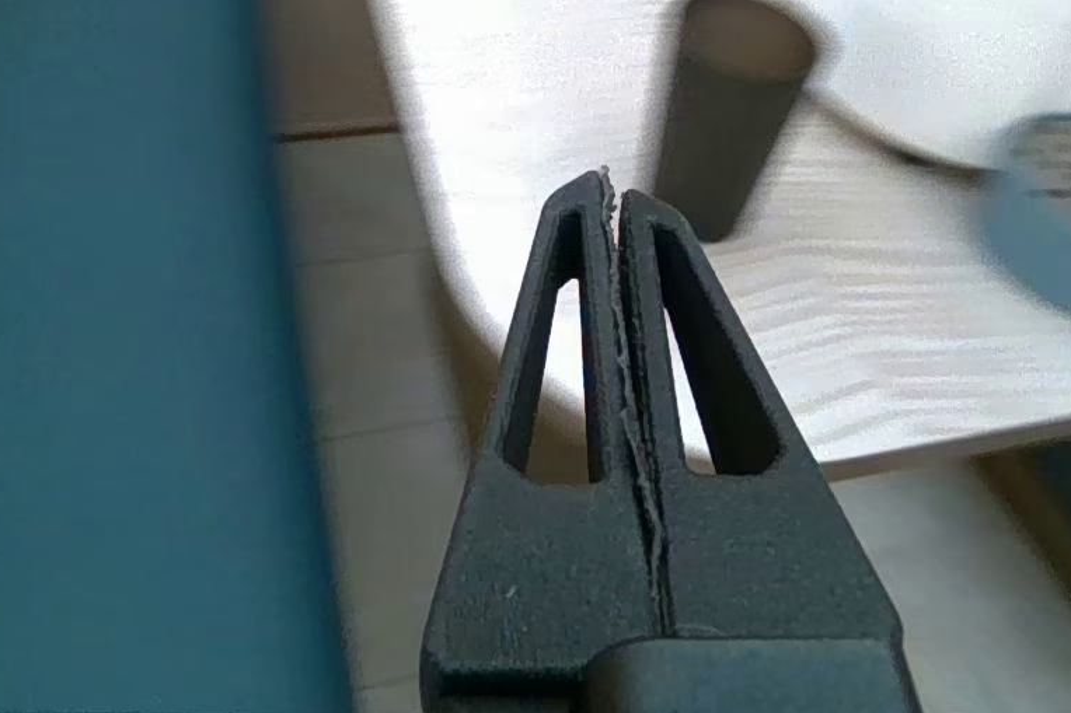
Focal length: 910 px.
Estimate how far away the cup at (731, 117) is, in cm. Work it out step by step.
True span ≈ 5.9 cm
Endpoints: (665, 90), (779, 137)
Span in the image = √((779 - 665)² + (137 - 90)²) = 123 px
Distance = focal length · true span / span in the image = 910 · 5.9 / 123 = 43.7 cm
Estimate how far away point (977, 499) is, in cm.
128.8
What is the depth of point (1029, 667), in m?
1.12
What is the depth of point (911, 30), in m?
0.52
